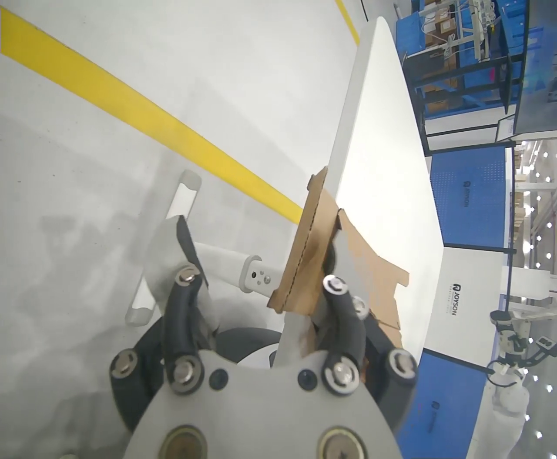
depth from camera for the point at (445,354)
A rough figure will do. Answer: 2.5 meters.
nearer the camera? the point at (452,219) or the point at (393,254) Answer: The point at (393,254).
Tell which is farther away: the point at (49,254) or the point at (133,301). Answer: The point at (133,301).
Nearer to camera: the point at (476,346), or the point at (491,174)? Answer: The point at (476,346).
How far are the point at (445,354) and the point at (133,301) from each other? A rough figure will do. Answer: 3.5 meters.
